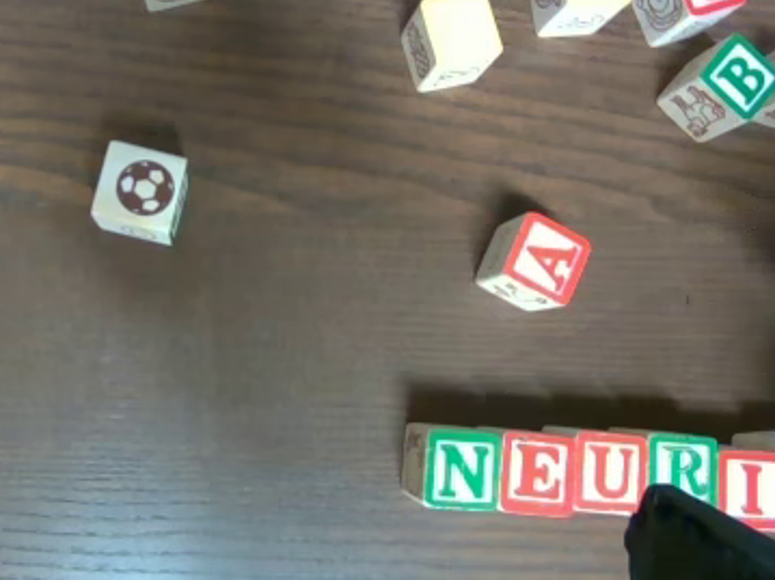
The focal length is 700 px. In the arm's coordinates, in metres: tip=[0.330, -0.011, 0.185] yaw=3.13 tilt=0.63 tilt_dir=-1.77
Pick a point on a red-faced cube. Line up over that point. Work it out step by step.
Red-faced cube: at (750, 468)
Where the gripper would land: (216, 438)
Offset right in the picture ≈ 0.210 m
Offset up in the picture ≈ -0.010 m
Picture right, in the arm's axes = (cos(yaw), sin(yaw)) = (cos(3.13), sin(3.13)) = (-1.000, 0.012)
Picture up, in the arm's axes = (-sin(yaw), cos(yaw)) = (-0.012, -1.000)
Move = offset right · picture right + offset up · picture up = 0.210 · (-1.000, 0.012) + (-0.010) · (-0.012, -1.000) = (-0.210, 0.013) m
Target = tip + move = (0.330, -0.011) + (-0.210, 0.013) = (0.120, 0.002) m
Distance to move = √((-0.210)² + 0.013²) = 0.210 m
Lined up before moving (within 0.02 m)? 0.210 ≥ 0.02, so no
